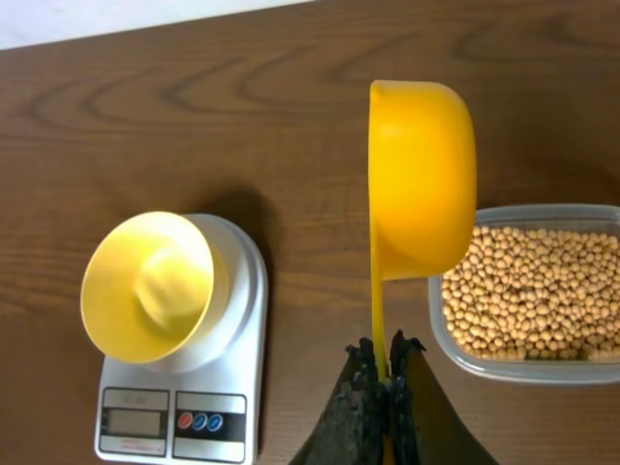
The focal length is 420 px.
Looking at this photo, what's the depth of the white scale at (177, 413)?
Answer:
~35.9 cm
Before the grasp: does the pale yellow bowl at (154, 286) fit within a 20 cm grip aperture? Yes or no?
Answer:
Yes
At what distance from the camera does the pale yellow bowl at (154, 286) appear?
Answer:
~37.3 cm
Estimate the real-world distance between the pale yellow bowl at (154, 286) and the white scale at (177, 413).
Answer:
~11.3 cm
